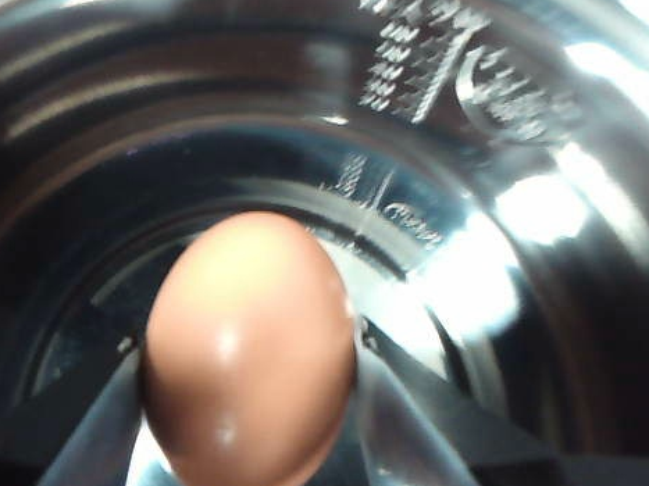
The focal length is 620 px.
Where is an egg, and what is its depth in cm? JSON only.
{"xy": [248, 360], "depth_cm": 10.3}
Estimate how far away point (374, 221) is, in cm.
20.4
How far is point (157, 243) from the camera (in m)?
0.218
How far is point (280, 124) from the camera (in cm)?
19.0
